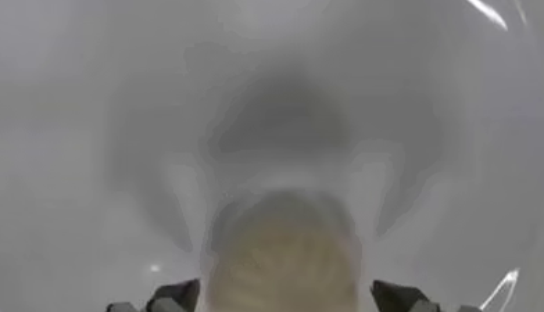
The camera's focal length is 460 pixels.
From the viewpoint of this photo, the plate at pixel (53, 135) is 235mm away.
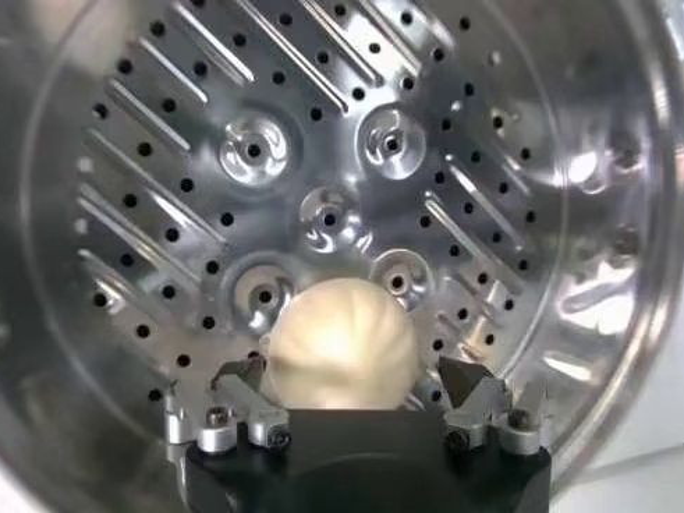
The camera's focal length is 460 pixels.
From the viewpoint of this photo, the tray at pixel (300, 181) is 230mm away.
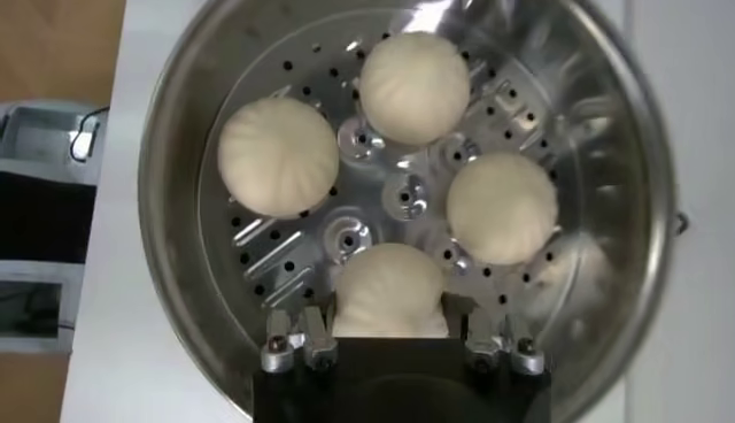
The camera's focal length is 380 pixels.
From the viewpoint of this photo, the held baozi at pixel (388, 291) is 222mm away.
